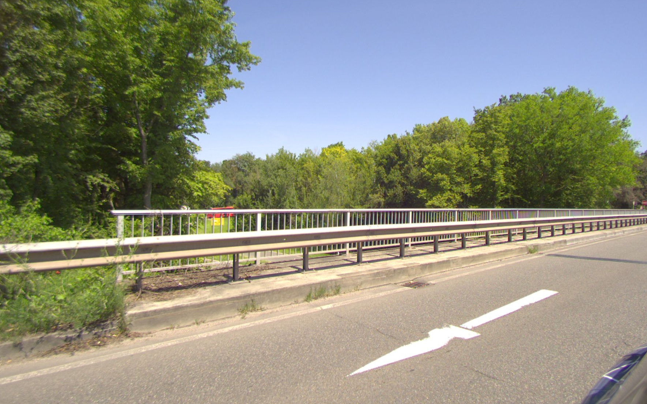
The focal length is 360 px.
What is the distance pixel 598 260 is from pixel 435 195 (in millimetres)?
27576

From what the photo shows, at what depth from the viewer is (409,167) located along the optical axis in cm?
4171

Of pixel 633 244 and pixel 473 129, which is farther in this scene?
pixel 473 129

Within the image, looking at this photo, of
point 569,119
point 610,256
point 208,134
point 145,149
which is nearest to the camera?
point 610,256

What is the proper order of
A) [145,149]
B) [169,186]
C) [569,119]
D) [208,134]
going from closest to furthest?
[145,149] → [208,134] → [169,186] → [569,119]

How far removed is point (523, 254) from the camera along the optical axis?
33.8ft

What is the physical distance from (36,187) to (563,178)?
157ft

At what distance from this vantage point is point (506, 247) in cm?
989

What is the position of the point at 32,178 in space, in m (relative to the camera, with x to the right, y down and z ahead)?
(-8.63, -0.67, 10.73)

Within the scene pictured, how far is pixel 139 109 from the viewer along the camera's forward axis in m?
13.2

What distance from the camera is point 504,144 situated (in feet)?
139

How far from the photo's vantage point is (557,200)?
39.9 meters

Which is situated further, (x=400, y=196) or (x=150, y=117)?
(x=400, y=196)

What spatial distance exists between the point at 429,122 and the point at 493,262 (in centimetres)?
4661

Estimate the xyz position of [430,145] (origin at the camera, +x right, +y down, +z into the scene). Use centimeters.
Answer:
(1208, -610, 4089)

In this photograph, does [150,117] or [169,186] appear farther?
[169,186]

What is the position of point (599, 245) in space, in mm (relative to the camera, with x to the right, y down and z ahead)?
(9518, 1450, 12543)

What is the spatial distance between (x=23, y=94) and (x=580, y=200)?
47159 millimetres

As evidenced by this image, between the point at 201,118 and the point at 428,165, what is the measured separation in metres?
27.6

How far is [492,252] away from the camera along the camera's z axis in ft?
30.5

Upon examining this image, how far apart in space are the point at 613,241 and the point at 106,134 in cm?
1921

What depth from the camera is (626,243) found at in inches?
532

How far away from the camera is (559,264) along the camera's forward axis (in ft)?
28.6
